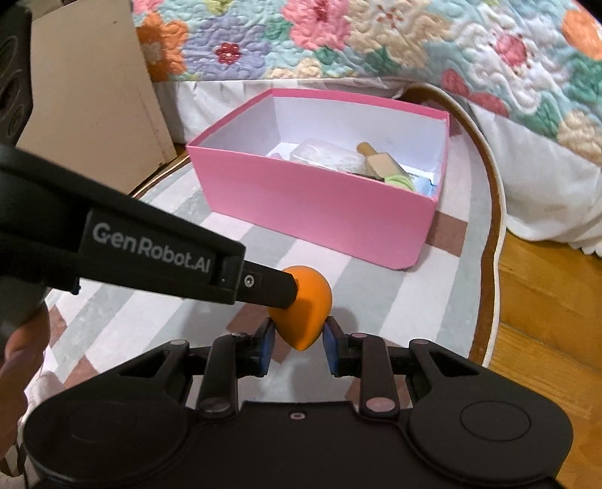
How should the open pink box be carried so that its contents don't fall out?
Keep it upright and level
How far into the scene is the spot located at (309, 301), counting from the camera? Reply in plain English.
The camera is 128 mm from the spot located at (309, 301).
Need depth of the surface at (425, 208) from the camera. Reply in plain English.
The surface at (425, 208) sits about 206 mm away.
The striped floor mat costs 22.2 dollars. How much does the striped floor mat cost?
The striped floor mat costs 22.2 dollars.
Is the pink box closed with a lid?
No, the pink box is open at the top.
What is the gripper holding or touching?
A small, rounded orange object
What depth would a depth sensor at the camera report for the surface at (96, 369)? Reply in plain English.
The camera is 239 mm from the surface at (96, 369).
